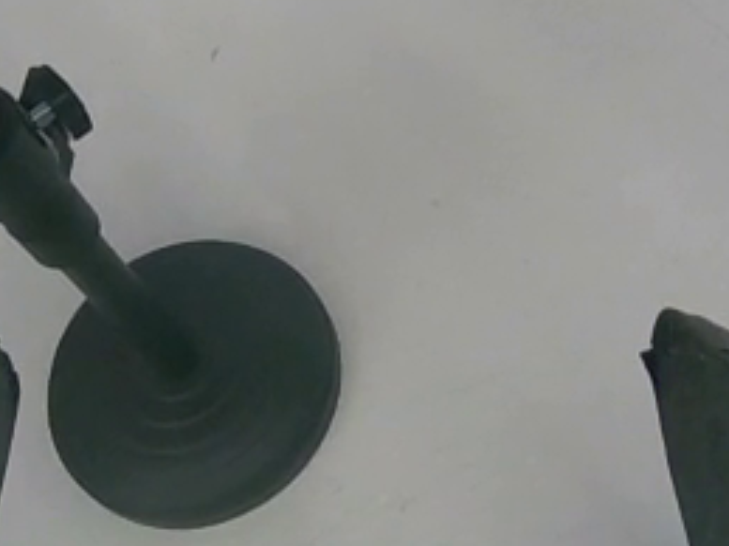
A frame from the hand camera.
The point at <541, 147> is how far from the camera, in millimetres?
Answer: The depth is 443 millimetres.
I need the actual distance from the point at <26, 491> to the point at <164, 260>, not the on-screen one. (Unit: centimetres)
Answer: Looks like 10.1 centimetres.
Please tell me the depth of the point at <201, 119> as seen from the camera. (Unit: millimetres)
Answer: Its depth is about 482 millimetres.
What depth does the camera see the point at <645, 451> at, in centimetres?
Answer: Its depth is about 37.9 centimetres.
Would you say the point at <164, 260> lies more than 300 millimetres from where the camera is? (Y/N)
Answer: Y
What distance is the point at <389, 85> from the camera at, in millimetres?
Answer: Its depth is about 471 millimetres.
